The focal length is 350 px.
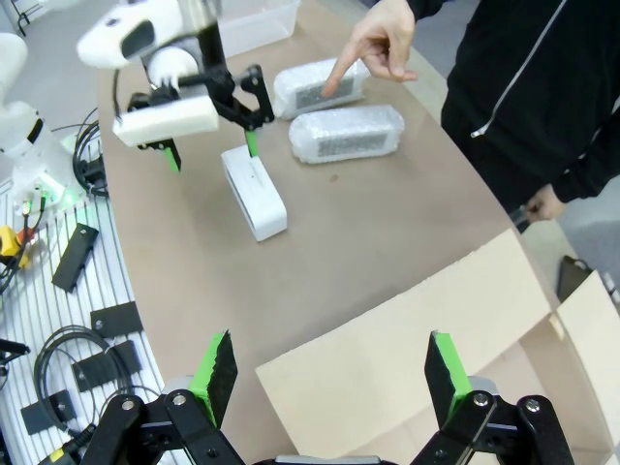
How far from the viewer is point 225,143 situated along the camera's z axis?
57.9 cm

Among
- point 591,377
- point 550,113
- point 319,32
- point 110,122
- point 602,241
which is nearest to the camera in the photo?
point 591,377

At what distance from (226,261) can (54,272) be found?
46.4 centimetres

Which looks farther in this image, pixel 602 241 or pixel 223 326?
pixel 602 241

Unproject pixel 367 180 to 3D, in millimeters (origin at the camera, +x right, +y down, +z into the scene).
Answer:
(92, -96, 553)

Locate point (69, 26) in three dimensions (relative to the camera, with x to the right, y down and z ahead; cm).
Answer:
(-227.1, -201.7, 227.5)

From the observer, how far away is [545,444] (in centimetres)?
6.6

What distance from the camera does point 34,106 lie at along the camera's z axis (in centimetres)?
183.0

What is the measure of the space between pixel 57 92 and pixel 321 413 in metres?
2.69

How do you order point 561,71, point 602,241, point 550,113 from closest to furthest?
1. point 561,71
2. point 550,113
3. point 602,241

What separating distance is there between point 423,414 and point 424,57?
220.9cm

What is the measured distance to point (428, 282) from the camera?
0.35 m

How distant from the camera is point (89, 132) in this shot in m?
0.72

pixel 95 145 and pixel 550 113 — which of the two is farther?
pixel 95 145

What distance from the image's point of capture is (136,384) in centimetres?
54.8

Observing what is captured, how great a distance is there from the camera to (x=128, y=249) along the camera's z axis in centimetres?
50.0

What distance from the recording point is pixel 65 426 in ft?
1.59

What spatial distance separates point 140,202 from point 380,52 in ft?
1.43

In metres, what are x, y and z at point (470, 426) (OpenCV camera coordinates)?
(0.043, 0.050, 0.077)

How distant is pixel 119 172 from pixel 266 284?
34.3 centimetres

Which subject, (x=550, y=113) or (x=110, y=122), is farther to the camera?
(x=110, y=122)

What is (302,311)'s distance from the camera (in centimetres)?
46.9

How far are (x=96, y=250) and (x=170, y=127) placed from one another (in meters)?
0.57
